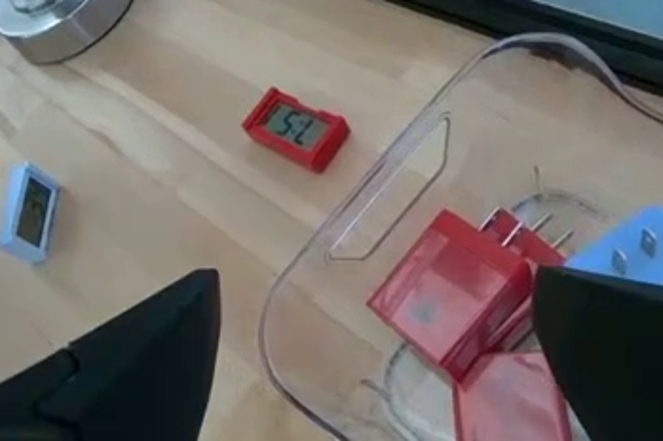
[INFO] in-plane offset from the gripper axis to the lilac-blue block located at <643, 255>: right 10.9 centimeters; down 4.9 centimeters
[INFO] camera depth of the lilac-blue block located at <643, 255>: 23.3 centimeters
